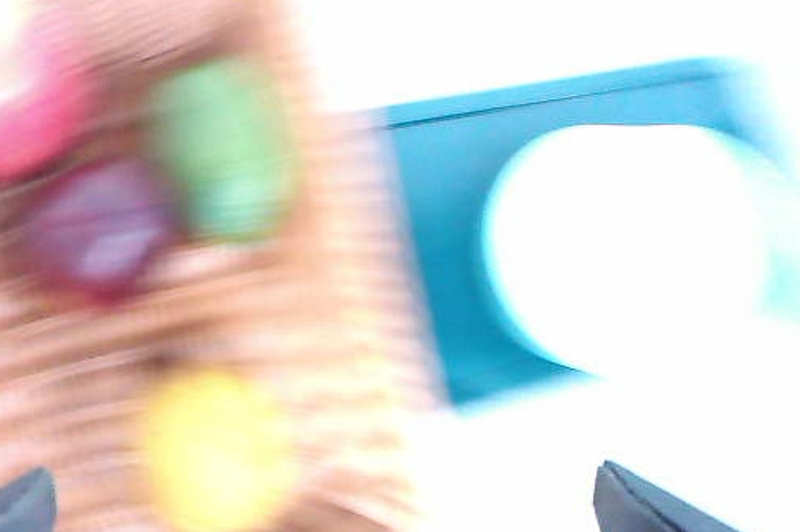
To open up space between the gripper and the red fruit seen at column 100, row 220, which way should the gripper move sideways?
right
Would the green fruit seen at column 222, row 140 be described as being to the right of the gripper?
No.
On the screen, which way vertically is the red fruit seen at column 100, row 220 from the green fruit seen at column 222, row 140? Up or down?
down
Is advancing the gripper 35 centimetres enough to take its fingertips past the red fruit seen at column 100, row 220?
Yes.
